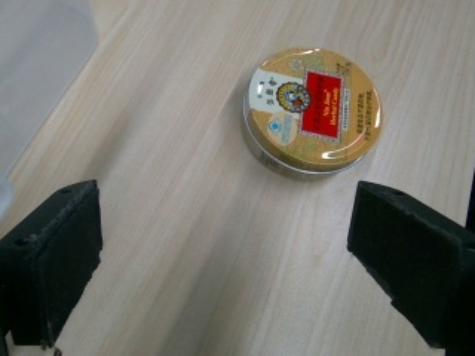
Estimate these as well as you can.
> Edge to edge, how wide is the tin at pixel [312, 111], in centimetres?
7.0
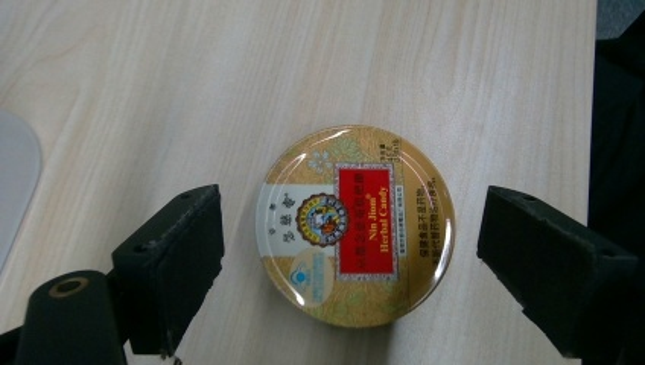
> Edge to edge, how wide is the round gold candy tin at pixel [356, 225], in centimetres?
6.9
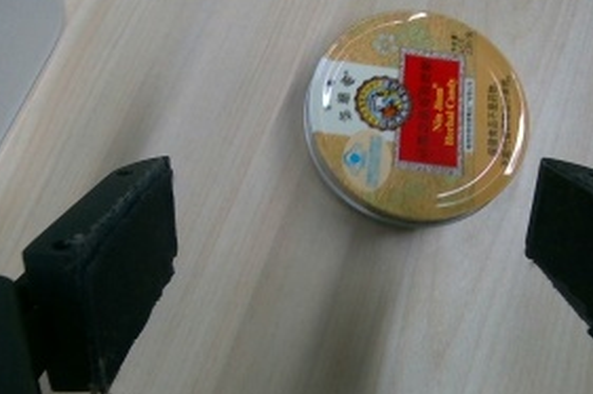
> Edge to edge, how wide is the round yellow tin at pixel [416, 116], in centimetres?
7.0
